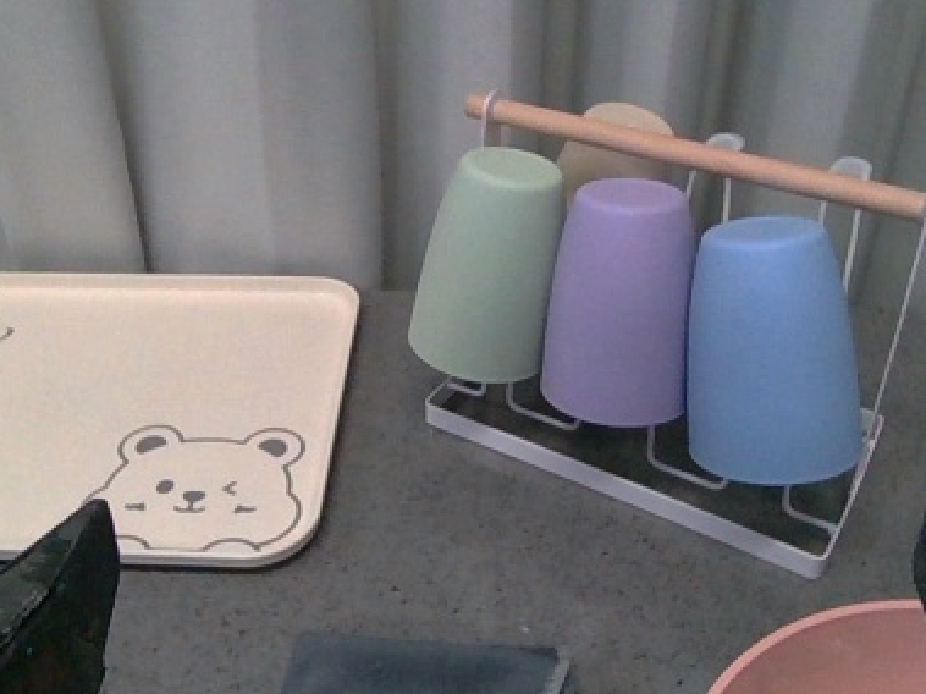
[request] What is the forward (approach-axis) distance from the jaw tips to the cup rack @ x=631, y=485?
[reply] Roughly 0.320 meters ahead of the tips.
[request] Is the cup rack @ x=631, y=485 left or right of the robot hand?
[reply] Right, I think.
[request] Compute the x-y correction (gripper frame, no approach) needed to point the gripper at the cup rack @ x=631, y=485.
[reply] Go 0.102 meters right and 0.267 meters down.
